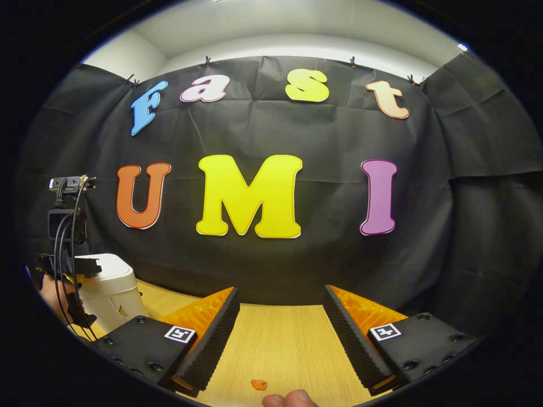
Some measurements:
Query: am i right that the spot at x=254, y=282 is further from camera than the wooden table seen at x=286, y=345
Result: yes
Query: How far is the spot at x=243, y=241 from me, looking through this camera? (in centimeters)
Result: 59.5
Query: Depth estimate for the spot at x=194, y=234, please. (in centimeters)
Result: 60.7
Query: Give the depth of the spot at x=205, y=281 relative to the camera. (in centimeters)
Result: 61.1
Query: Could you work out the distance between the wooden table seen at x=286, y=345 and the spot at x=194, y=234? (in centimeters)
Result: 52.4
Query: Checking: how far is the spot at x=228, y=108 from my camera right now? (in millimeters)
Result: 647
